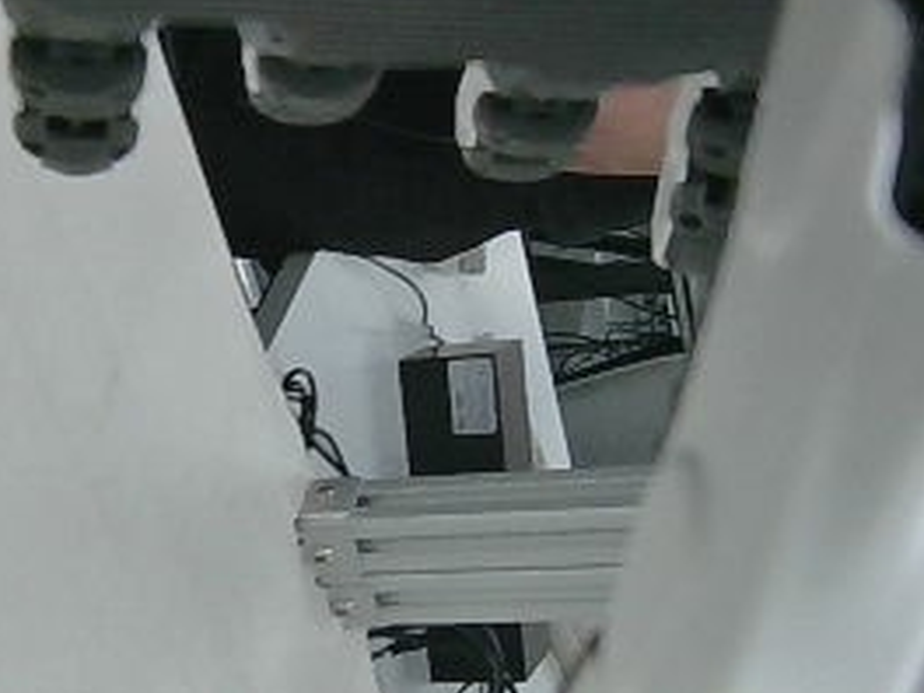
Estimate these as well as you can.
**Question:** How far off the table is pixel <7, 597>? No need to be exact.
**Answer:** 0 millimeters

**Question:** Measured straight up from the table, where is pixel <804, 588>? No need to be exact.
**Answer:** 258 millimeters

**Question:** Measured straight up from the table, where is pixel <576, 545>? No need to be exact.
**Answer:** 115 millimeters

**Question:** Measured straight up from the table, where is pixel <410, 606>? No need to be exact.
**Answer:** 41 millimeters

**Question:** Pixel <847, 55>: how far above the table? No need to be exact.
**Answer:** 263 millimeters

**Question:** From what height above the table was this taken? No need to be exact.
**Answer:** 268 millimeters

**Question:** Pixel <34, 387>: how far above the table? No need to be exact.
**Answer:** 0 millimeters

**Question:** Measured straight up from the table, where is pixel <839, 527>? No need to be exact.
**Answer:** 260 millimeters

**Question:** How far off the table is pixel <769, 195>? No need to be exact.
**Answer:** 259 millimeters

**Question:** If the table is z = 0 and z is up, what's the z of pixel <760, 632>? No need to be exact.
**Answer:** 255 millimeters

